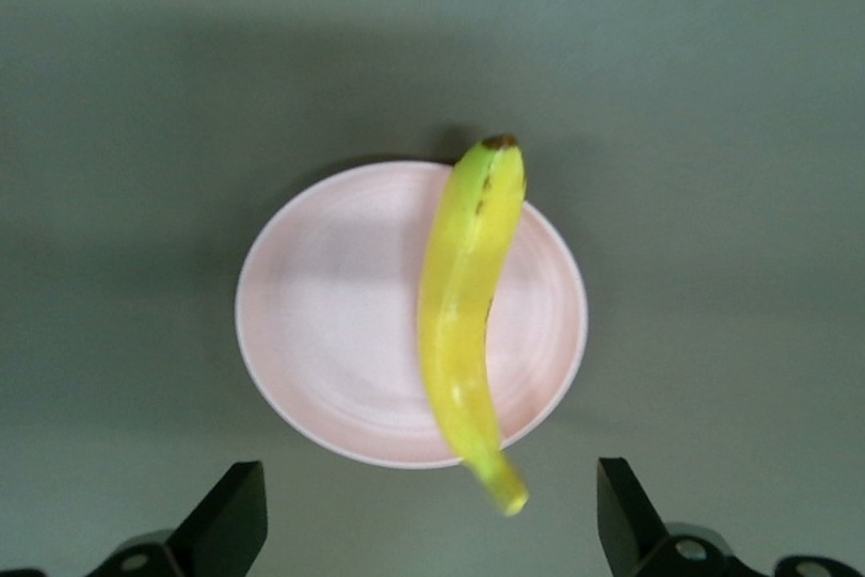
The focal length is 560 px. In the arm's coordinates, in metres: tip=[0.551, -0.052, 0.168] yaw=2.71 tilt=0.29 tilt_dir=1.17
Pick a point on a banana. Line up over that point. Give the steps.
Banana: at (468, 305)
Where the gripper would land: (441, 282)
Gap right in the picture ≈ 0.013 m
Gap up in the picture ≈ -0.012 m
Picture right, in the arm's axes = (cos(yaw), sin(yaw)) = (cos(2.71), sin(2.71)) = (-0.908, 0.418)
Picture up, in the arm's axes = (-sin(yaw), cos(yaw)) = (-0.418, -0.908)
Move = gap right · picture right + gap up · picture up = 0.013 · (-0.908, 0.418) + (-0.012) · (-0.418, -0.908) = (-0.007, 0.016) m
Target = tip + move = (0.551, -0.052) + (-0.007, 0.016) = (0.544, -0.036) m
Length of the move = √((-0.007)² + 0.016²) = 0.017 m
Already lined up (within 0.02 m)? 0.017 < 0.02, so yes
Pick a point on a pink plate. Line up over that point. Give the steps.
Pink plate: at (322, 321)
Where the gripper would land: (441, 282)
Gap right in the picture ≈ -0.073 m
Gap up in the picture ≈ -0.042 m
Picture right, in the arm's axes = (cos(yaw), sin(yaw)) = (cos(2.71), sin(2.71)) = (-0.908, 0.418)
Picture up, in the arm's axes = (-sin(yaw), cos(yaw)) = (-0.418, -0.908)
Move = gap right · picture right + gap up · picture up = -0.073 · (-0.908, 0.418) + (-0.042) · (-0.418, -0.908) = (0.084, 0.008) m
Target = tip + move = (0.551, -0.052) + (0.084, 0.008) = (0.635, -0.044) m
Length of the move = √(0.084² + 0.008²) = 0.084 m
Already lined up (within 0.02 m)? 0.084 ≥ 0.02, so no
